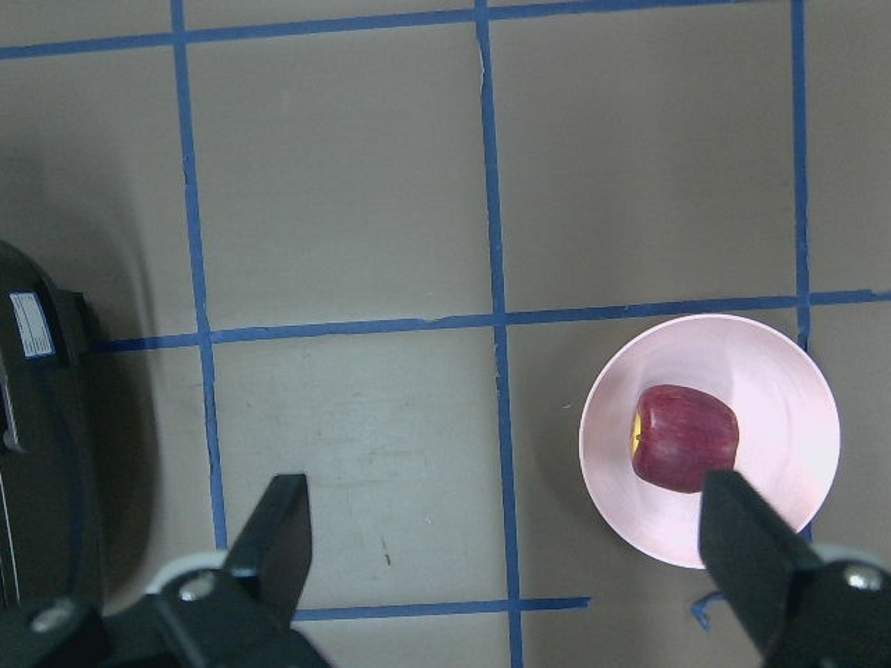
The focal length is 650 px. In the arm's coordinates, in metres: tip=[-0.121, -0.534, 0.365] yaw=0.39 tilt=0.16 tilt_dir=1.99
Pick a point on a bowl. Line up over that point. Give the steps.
Bowl: at (731, 358)
Going straight down, the gripper lands at: (484, 359)
Gap right in the image ≈ 0.195 m
Gap up in the image ≈ 0.000 m
Image right, in the arm's axes = (cos(yaw), sin(yaw)) = (cos(0.39), sin(0.39)) = (0.925, 0.380)
Image up, in the arm's axes = (-sin(yaw), cos(yaw)) = (-0.380, 0.925)
Move = gap right * image right + gap up * image up = 0.195 * (0.925, 0.380) + 0.000 * (-0.380, 0.925) = (0.180, 0.074) m
New position = tip + move = (-0.121, -0.534) + (0.180, 0.074) = (0.059, -0.460) m
Length of the move = sqrt(0.180^2 + 0.074^2) = 0.195 m
Lined up before the move (within 0.02 m)? 0.195 >= 0.02, so no
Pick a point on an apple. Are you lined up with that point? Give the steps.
Apple: at (685, 432)
Going straight down, the gripper lands at: (484, 359)
Gap right in the image ≈ 0.137 m
Gap up in the image ≈ -0.045 m
Image right, in the arm's axes = (cos(yaw), sin(yaw)) = (cos(0.39), sin(0.39)) = (0.925, 0.380)
Image up, in the arm's axes = (-sin(yaw), cos(yaw)) = (-0.380, 0.925)
Move = gap right * image right + gap up * image up = 0.137 * (0.925, 0.380) + (-0.045) * (-0.380, 0.925) = (0.144, 0.010) m
New position = tip + move = (-0.121, -0.534) + (0.144, 0.010) = (0.023, -0.524) m
Length of the move = sqrt(0.144^2 + 0.010^2) = 0.144 m
Lined up (within 0.02 m)? 0.144 >= 0.02, so no
